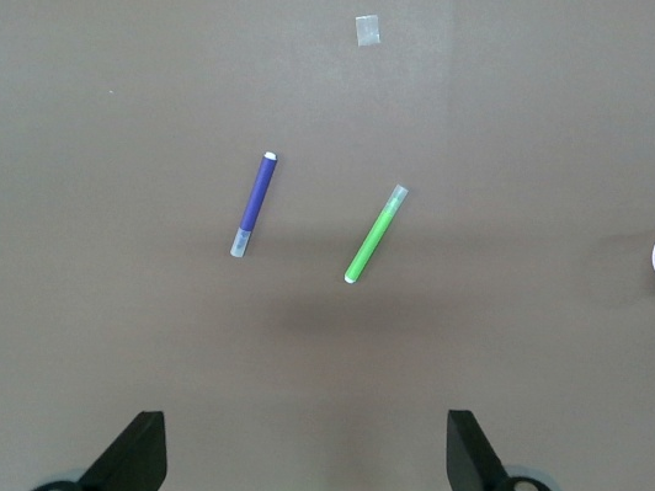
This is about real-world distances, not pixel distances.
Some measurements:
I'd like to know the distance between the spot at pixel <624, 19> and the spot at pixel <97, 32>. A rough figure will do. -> About 57 centimeters.
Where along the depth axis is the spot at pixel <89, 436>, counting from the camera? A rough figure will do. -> About 67 centimeters.
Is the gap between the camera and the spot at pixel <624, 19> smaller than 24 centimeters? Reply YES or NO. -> NO.
